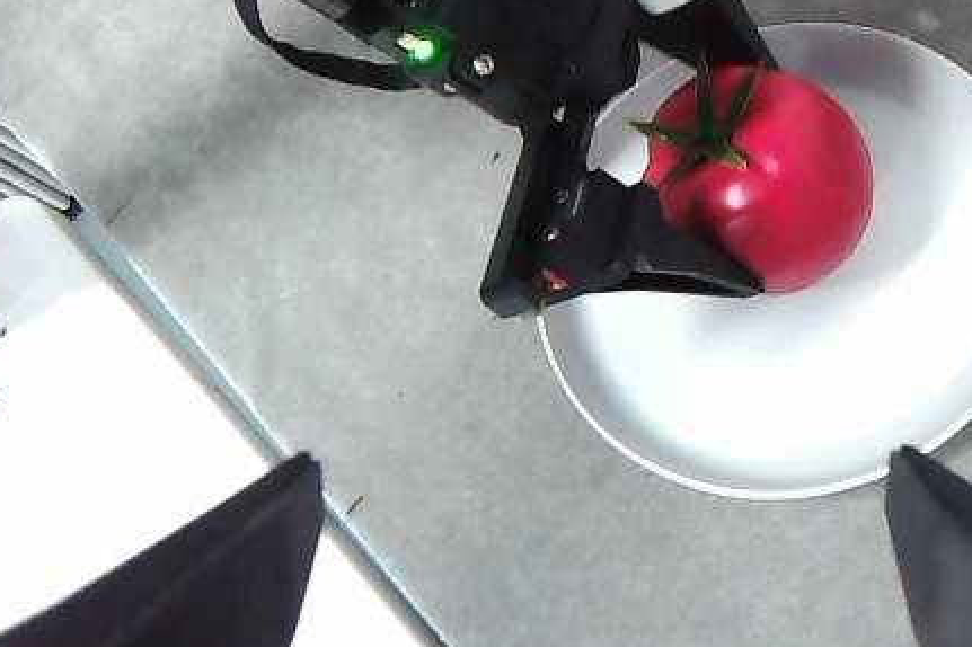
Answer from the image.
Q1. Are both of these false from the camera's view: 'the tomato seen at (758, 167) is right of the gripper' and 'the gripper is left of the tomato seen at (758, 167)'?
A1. no

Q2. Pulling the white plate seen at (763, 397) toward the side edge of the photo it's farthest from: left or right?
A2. left

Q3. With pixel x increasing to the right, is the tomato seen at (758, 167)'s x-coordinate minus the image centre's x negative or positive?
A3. positive

